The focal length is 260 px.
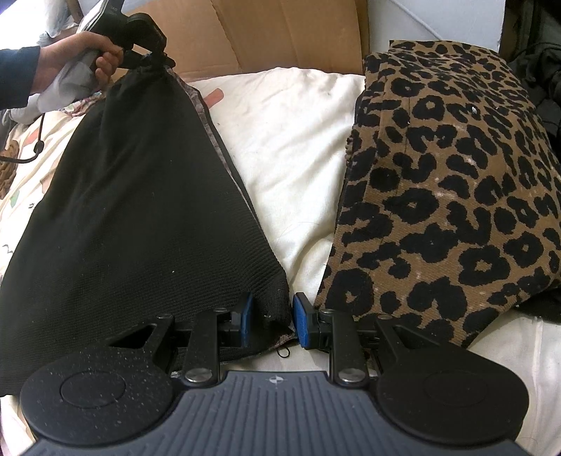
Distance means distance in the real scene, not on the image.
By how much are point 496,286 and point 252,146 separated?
0.240 m

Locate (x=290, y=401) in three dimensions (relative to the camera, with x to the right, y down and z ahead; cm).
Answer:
(0.2, 3.6, 4.9)

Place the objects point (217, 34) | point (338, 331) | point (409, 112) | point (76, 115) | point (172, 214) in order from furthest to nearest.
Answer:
point (76, 115) → point (217, 34) → point (172, 214) → point (409, 112) → point (338, 331)

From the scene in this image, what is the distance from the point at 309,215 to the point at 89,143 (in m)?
0.316

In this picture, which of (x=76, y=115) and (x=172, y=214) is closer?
(x=172, y=214)

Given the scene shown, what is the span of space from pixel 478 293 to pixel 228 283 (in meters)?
0.136

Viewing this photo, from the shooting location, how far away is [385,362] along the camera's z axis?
0.220 feet

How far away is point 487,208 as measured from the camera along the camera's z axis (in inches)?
4.42

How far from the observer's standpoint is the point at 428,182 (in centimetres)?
12.8

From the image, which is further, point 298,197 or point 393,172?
point 298,197

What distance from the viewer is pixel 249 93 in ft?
1.040

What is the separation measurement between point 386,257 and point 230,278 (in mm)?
86

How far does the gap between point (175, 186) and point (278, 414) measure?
0.175 metres

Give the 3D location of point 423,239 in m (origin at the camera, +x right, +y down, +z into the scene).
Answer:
(0.078, 0.001, 0.127)

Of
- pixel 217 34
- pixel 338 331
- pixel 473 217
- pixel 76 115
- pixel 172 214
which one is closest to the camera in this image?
pixel 338 331

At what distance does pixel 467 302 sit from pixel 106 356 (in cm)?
15.3

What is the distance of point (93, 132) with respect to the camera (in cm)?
27.7

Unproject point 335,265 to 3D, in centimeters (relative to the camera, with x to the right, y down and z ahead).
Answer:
(3.2, 1.6, 14.6)

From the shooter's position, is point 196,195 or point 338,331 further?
point 196,195

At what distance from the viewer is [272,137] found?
0.252 metres

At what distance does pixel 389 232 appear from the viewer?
0.136m

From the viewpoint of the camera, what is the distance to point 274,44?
1.081 feet

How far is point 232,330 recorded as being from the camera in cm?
8.8
